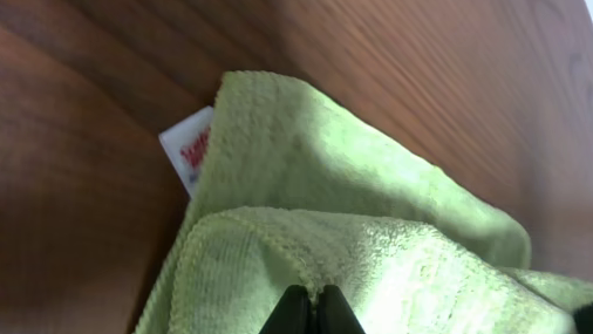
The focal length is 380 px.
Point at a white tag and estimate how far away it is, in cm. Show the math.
Position in the image: (183, 138)
Edges: (161, 144), (204, 152)
Size in the image = √((204 − 161)² + (152 − 144)²) = 44 px
Physical size ≈ 1.4 cm
Distance = focal length × physical size / size in the image = 380 × 1.4 / 44 = 12.1 cm
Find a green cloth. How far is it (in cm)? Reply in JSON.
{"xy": [415, 264], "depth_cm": 16.7}
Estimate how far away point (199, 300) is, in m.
0.123
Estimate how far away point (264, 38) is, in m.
0.145
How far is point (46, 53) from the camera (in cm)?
9.9
